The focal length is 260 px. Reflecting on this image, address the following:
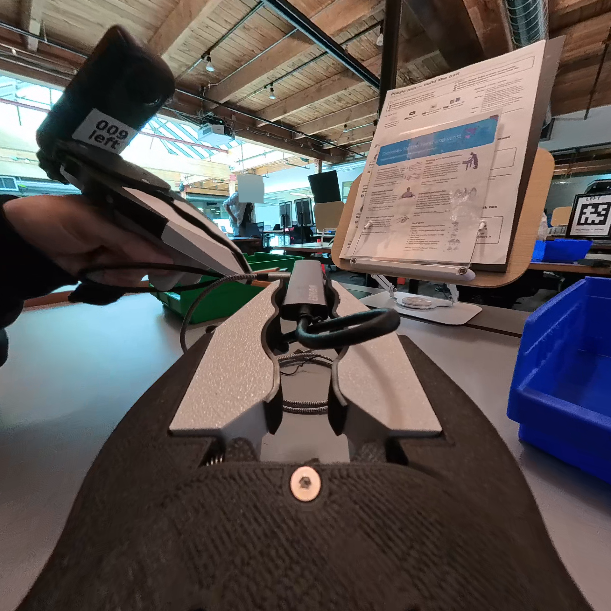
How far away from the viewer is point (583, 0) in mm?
2598

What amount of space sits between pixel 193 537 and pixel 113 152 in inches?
11.17

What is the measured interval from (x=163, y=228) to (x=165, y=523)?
0.174 m

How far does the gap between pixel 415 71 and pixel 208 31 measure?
3310mm

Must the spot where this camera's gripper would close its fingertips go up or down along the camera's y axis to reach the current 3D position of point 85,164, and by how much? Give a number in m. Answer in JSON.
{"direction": "up", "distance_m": 0.081}

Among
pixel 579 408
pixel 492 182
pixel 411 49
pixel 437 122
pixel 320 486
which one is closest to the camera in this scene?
pixel 320 486

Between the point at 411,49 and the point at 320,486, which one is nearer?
the point at 320,486

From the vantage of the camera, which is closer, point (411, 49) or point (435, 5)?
point (435, 5)

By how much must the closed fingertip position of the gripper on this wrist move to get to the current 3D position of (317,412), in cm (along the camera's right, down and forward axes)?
(1.1, 11.6, 9.2)

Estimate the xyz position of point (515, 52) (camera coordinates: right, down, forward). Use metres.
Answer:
(0.387, -0.465, 0.472)

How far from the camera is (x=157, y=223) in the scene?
17.2 centimetres

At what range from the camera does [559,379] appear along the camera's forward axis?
0.942 ft

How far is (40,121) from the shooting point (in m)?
4.445

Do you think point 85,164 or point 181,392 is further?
point 85,164

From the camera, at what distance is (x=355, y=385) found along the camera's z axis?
7.4cm

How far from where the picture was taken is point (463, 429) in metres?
0.063

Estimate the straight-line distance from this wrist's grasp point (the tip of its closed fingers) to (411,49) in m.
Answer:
5.251

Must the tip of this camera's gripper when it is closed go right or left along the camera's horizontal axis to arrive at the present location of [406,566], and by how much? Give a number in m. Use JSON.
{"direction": "right", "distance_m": 0.016}

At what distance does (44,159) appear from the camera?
200 millimetres

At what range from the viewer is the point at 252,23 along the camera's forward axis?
3.331m

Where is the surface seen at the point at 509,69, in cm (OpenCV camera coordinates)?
(37.0, -42.8, 46.5)

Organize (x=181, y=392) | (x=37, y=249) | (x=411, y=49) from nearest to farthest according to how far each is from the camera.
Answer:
(x=181, y=392), (x=37, y=249), (x=411, y=49)

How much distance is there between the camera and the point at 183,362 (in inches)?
3.19

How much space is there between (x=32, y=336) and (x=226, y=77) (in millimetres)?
5877

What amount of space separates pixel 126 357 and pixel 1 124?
277.81 inches

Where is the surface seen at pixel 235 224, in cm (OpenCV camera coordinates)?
(-103.6, -120.1, 378.6)

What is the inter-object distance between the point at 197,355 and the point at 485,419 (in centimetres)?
8.4
